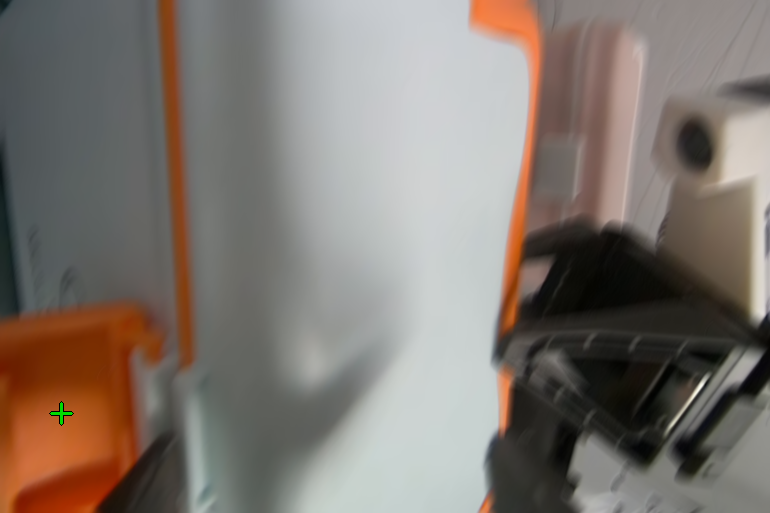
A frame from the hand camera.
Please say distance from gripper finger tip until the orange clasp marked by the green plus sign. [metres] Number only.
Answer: 0.064
